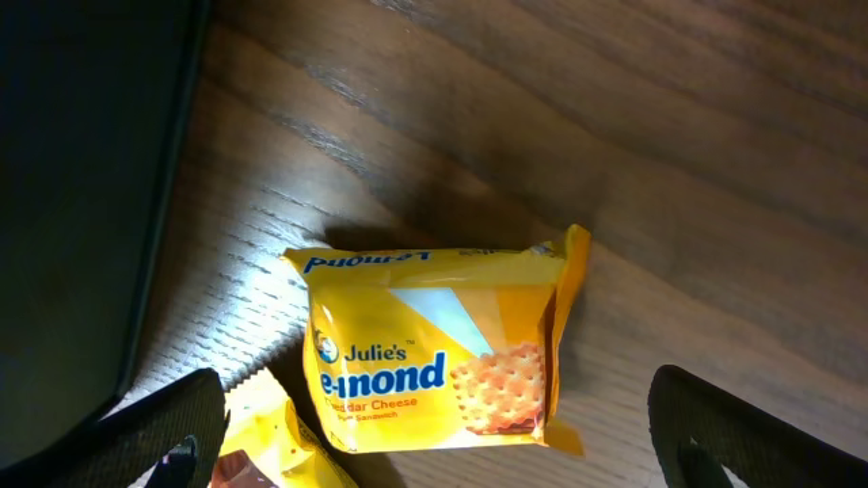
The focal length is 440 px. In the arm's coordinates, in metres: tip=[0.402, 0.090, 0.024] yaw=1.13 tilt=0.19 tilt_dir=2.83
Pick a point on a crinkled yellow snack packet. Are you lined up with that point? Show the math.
Crinkled yellow snack packet: at (438, 320)
Spot straight below the gripper: (430, 376)
Error right in the image ~ 0.002 m
Error up in the image ~ 0.014 m
Image right, in the arm's axes = (cos(yaw), sin(yaw)) = (cos(1.13), sin(1.13)) = (0.427, 0.904)
Image up, in the arm's axes = (-sin(yaw), cos(yaw)) = (-0.904, 0.427)
Move = error right * image right + error up * image up = 0.002 * (0.427, 0.904) + 0.014 * (-0.904, 0.427) = (-0.012, 0.008) m
New position = tip + move = (0.402, 0.090) + (-0.012, 0.008) = (0.390, 0.098) m
Distance to move = sqrt((-0.012)**2 + 0.008**2) = 0.014 m
Lined up (within 0.02 m)? 0.014 < 0.02, so yes
